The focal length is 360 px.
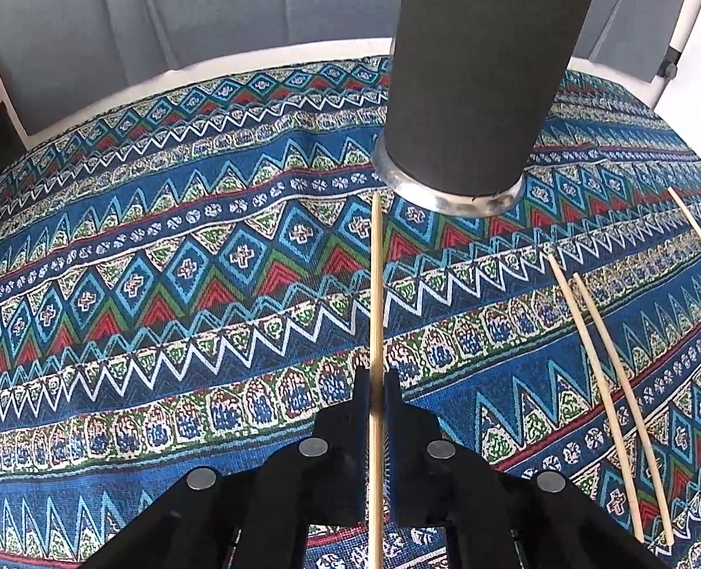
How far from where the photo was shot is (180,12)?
0.924 ft

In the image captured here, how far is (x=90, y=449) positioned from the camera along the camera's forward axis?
135 mm

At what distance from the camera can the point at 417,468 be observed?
0.240ft

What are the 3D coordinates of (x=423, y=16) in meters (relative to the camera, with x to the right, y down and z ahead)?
(0.034, -0.135, 0.140)

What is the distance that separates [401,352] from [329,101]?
0.789 ft

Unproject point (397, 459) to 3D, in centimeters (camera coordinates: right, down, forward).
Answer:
(1.0, 4.1, 7.6)

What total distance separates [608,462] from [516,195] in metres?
0.191

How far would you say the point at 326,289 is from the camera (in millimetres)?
189

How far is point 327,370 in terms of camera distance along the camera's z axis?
16.6 centimetres

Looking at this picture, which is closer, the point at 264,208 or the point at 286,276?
the point at 286,276

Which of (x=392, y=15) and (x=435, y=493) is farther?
(x=392, y=15)

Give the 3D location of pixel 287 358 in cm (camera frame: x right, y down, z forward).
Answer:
(-3.1, 3.5, 16.9)

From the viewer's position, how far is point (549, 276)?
200 millimetres

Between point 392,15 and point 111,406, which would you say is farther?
point 392,15

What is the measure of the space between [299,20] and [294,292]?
357mm

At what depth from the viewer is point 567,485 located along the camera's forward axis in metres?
0.058

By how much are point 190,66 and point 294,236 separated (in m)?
0.326

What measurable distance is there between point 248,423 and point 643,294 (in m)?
0.269

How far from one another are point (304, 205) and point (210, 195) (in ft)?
0.224

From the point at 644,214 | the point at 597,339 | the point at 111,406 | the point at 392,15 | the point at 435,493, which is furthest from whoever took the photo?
the point at 392,15

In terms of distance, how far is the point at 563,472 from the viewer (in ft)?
0.452

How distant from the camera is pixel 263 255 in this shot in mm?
201

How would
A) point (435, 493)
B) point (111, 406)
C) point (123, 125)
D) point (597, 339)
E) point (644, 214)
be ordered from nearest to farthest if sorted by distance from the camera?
point (435, 493), point (111, 406), point (597, 339), point (644, 214), point (123, 125)
